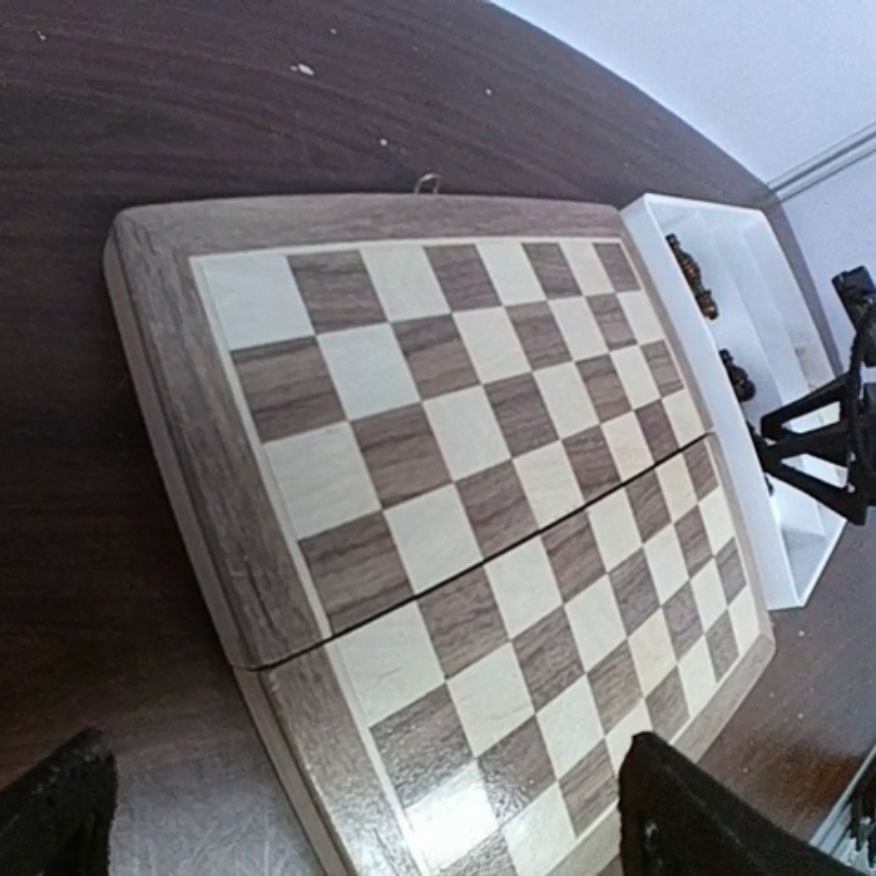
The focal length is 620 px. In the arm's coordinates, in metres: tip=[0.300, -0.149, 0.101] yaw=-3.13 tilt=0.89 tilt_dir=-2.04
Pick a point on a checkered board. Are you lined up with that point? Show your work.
Checkered board: at (442, 396)
Where the gripper would land if lowered vertically: (215, 722)
Error right in the image ~ 0.066 m
Error up in the image ~ 0.110 m
Image right, in the arm's axes = (cos(yaw), sin(yaw)) = (cos(-3.13), sin(-3.13)) = (-1.000, -0.012)
Image up, in the arm's axes = (-sin(yaw), cos(yaw)) = (0.012, -1.000)
Move = error right * image right + error up * image up = 0.066 * (-1.000, -0.012) + 0.110 * (0.012, -1.000) = (-0.065, -0.111) m
New position = tip + move = (0.300, -0.149) + (-0.065, -0.111) = (0.235, -0.260) m
Length of the move = sqrt((-0.065)**2 + (-0.111)**2) = 0.129 m
Lined up (within 0.02 m)? 0.129 >= 0.02, so no
